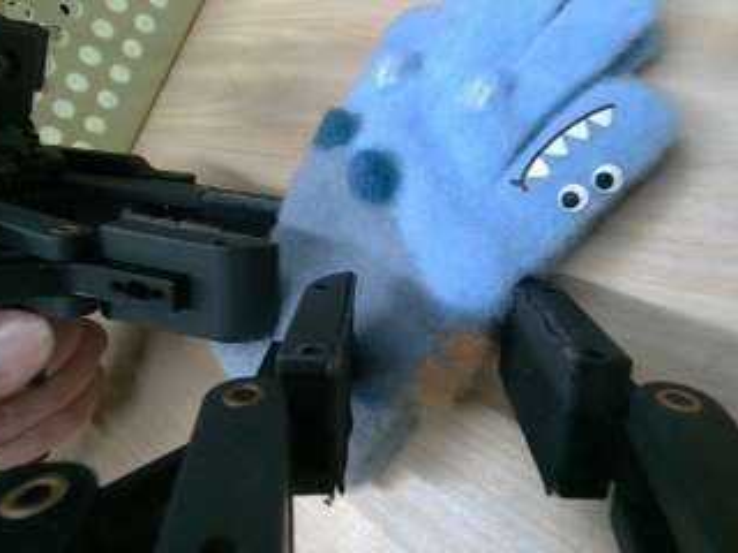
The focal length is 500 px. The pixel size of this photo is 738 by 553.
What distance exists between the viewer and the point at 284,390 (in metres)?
0.069

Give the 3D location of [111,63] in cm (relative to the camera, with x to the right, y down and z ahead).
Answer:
(-13.3, -11.0, 26.0)

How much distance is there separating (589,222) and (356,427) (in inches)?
2.64

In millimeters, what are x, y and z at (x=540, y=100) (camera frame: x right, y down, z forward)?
(38, -39, 109)

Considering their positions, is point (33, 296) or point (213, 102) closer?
point (33, 296)

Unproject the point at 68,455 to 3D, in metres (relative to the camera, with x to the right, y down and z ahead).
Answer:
(-0.136, 0.081, 0.227)

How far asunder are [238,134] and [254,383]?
166 mm

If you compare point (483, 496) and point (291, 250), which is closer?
point (483, 496)

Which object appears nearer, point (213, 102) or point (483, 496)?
point (483, 496)

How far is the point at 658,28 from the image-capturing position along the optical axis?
0.108 m

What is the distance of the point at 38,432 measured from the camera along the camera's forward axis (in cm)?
17.0

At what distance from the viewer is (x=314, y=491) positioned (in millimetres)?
76

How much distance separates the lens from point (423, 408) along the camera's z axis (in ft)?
0.381

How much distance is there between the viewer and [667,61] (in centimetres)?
10.5

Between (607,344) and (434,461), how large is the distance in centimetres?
5.9

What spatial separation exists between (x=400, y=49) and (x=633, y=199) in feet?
0.241

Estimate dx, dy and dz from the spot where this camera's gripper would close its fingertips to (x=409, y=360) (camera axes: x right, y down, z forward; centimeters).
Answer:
(-0.2, 1.0, -0.3)

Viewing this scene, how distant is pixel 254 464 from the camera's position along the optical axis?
0.055m

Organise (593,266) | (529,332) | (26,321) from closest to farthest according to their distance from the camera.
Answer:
(529,332) → (593,266) → (26,321)

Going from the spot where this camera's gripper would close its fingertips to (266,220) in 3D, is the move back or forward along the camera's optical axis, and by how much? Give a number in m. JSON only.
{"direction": "forward", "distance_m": 0.036}

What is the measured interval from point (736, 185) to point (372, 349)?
3.10 inches

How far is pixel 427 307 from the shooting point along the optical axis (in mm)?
110

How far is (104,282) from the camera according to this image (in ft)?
0.371

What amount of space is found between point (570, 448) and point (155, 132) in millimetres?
267

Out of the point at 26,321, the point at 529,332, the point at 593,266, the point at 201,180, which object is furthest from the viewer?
the point at 201,180

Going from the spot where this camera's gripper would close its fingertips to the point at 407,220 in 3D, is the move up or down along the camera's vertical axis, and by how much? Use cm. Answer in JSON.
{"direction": "up", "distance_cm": 2.2}

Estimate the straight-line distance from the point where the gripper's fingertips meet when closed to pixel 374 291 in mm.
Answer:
13
